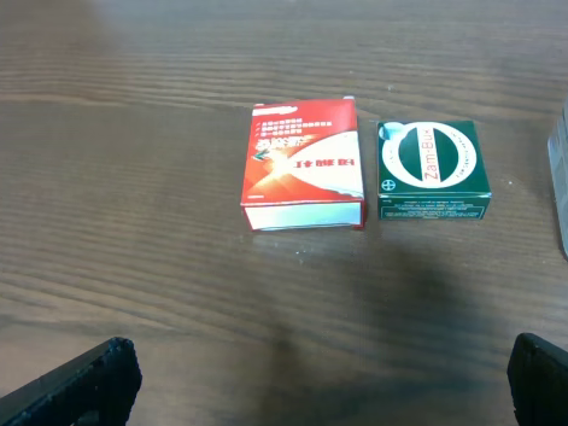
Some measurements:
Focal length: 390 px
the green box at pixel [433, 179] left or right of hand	Right.
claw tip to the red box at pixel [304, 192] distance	14.0 centimetres.
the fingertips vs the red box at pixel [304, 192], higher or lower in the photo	Lower.
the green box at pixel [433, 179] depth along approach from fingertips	14.3 centimetres.
